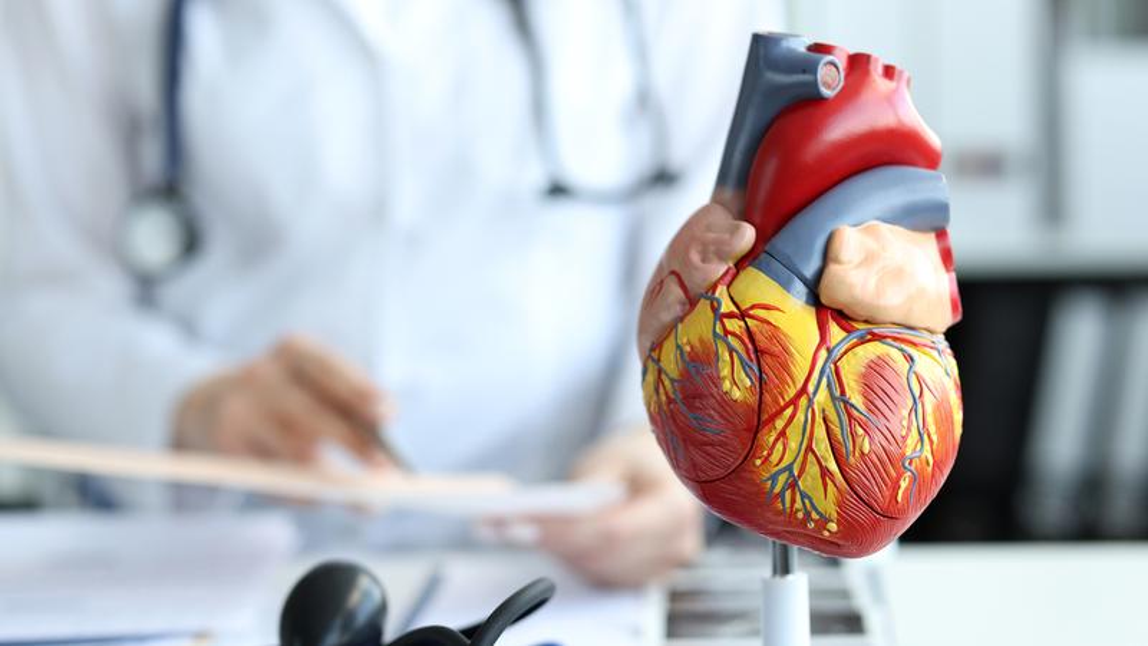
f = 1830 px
Side to side, the width of the stethoscope chest piece near <157, 234> is about 4.4 cm.
The breadth of the anatomical heart model is about 8.8 cm.
Physically, the anatomical heart model is about 13.8 cm in length.
Ranking the anatomical heart model and the stethoscope chest piece near <157, 234> by depth, the farther comes out as the stethoscope chest piece.
In the real scene, the stethoscope chest piece near <157, 234> and the anatomical heart model near <811, 310> are separated by 44.5 cm, point to point.
